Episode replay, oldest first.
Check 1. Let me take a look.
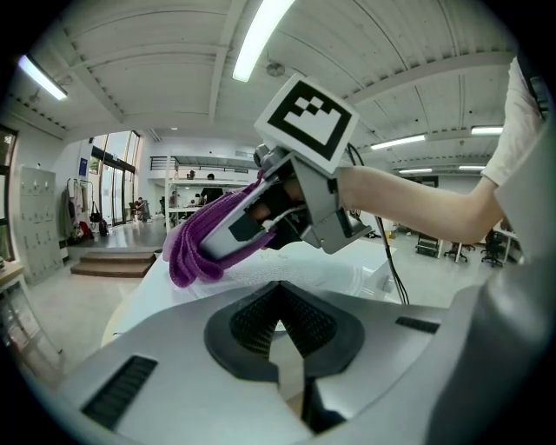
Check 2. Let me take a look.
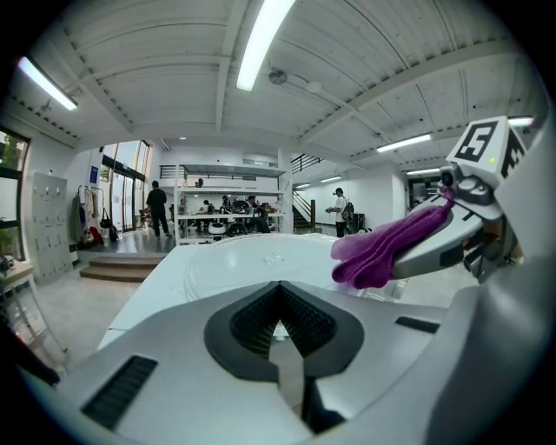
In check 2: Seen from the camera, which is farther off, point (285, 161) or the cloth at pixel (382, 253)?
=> Point (285, 161)
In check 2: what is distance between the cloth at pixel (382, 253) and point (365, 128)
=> 340.8 centimetres
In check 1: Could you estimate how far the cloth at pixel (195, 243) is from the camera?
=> 12.4 centimetres
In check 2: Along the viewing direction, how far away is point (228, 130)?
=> 234.9 centimetres
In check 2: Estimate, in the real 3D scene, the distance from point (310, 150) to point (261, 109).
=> 170.9 centimetres
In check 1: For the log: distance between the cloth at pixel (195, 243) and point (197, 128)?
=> 305.0 centimetres
